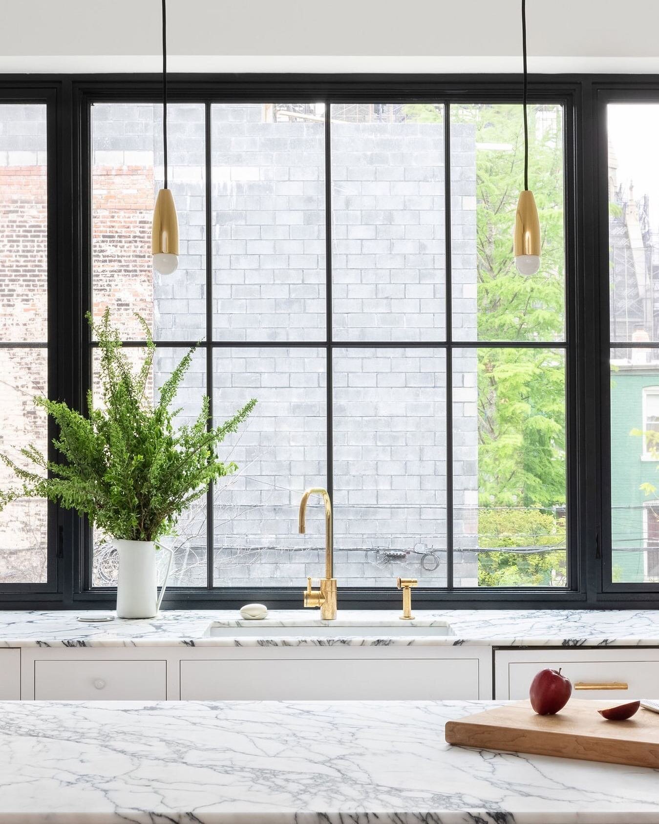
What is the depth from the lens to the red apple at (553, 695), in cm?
148.2
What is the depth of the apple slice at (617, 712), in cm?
146.5
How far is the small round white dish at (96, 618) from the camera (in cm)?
277.5
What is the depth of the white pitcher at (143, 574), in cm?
276.4
